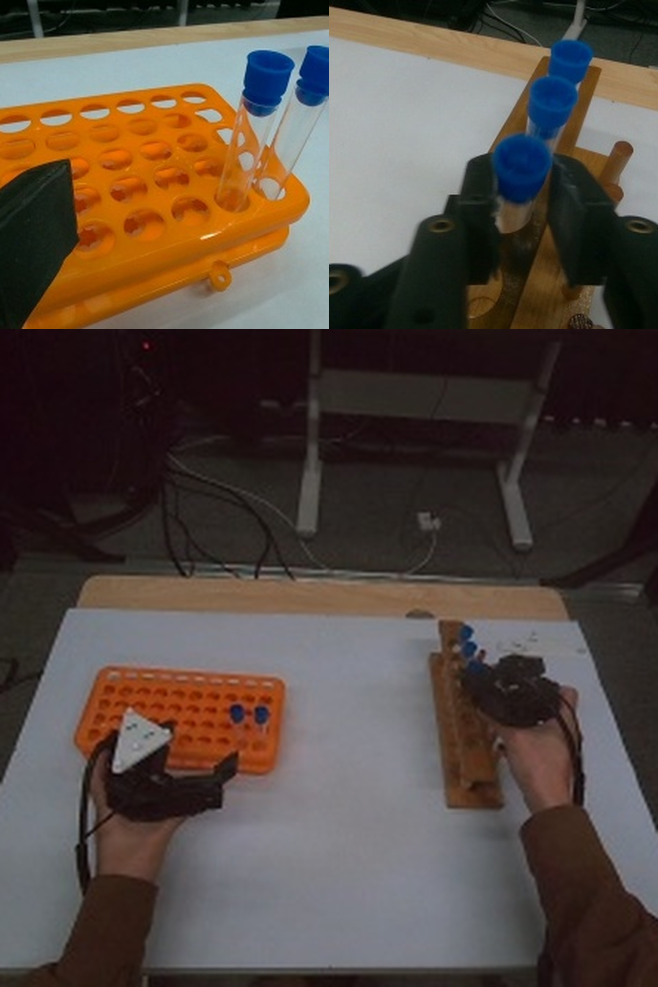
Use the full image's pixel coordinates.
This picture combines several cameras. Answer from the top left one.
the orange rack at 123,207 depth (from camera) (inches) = 5.8
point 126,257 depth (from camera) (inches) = 5.1
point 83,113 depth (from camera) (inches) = 8.4
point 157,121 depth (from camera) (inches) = 7.7
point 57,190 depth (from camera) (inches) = 3.2
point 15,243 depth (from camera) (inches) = 2.7
